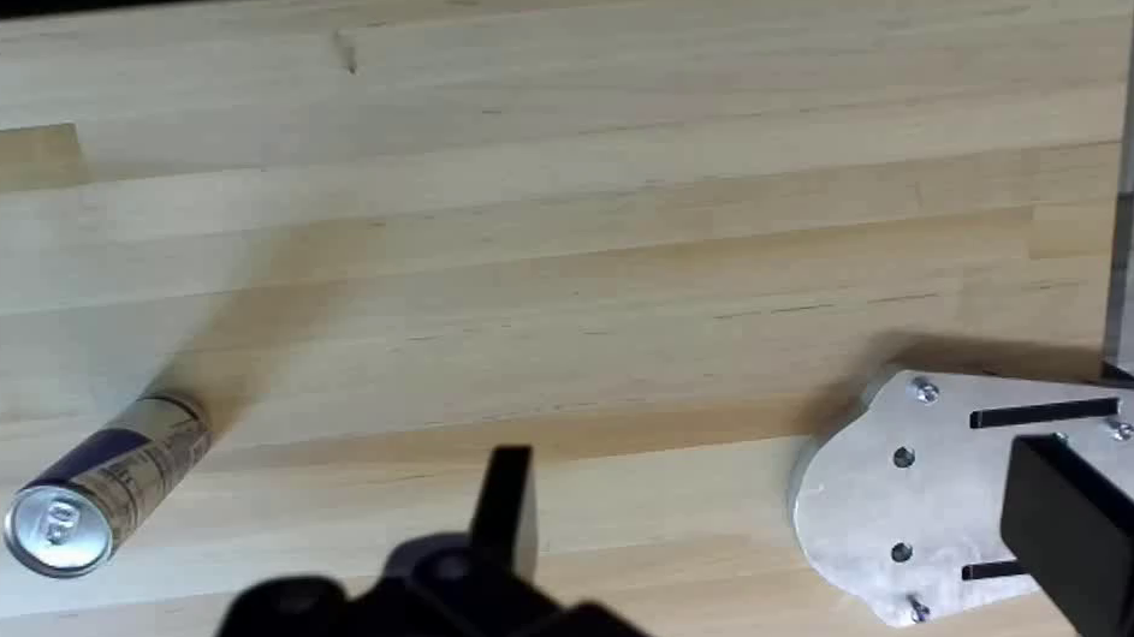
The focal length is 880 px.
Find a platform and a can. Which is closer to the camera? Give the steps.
Platform: pixel (984, 492), depth ≈ 57.5 cm
Can: pixel (108, 481), depth ≈ 43.8 cm
Depths: 43.8 < 57.5
Closer: can
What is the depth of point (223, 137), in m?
0.50
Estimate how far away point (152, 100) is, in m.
0.49
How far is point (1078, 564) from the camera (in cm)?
13.5
